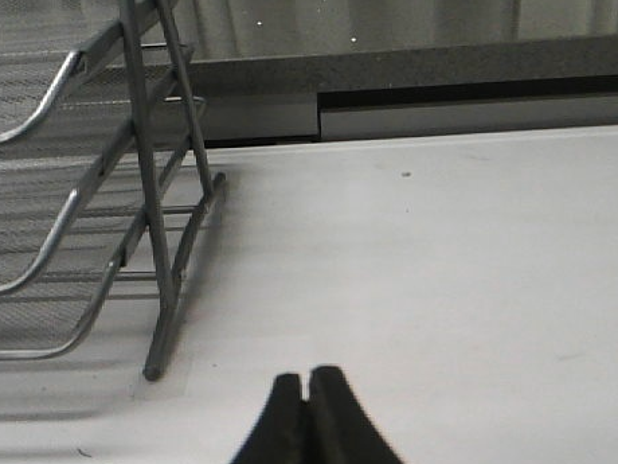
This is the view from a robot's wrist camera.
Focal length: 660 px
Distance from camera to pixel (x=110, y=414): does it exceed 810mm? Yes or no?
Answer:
no
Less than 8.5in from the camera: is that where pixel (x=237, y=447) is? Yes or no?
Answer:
no
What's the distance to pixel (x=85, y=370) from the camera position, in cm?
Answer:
40.5cm
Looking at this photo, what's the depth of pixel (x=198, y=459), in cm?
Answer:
34.0cm
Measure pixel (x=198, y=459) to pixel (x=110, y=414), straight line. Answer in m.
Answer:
0.064m
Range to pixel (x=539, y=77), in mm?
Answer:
661mm
